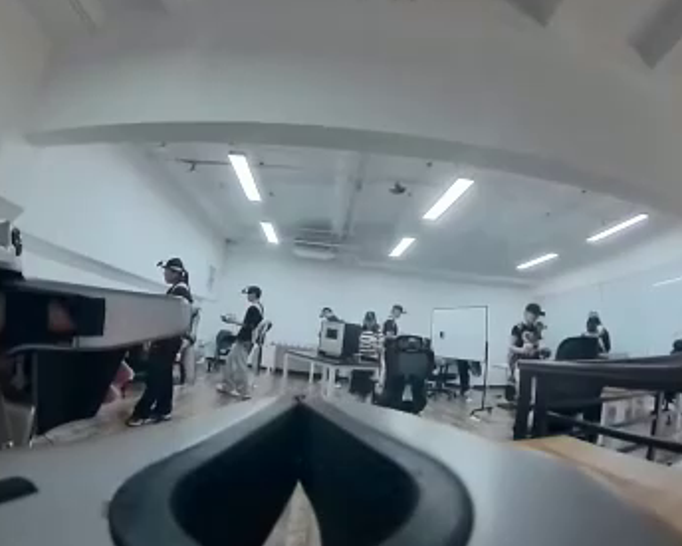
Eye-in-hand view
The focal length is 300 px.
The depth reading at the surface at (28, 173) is 1.54 metres.
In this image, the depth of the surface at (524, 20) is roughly 1.79 metres.
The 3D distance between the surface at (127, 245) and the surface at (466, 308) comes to 5.21 metres.
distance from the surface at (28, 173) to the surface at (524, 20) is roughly 4.19 metres
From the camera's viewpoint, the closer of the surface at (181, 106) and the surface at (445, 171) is the surface at (181, 106).
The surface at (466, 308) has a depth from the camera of 4.93 metres.
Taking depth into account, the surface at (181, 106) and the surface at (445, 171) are 3.70 metres apart.
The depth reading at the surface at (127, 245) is 3.27 metres.
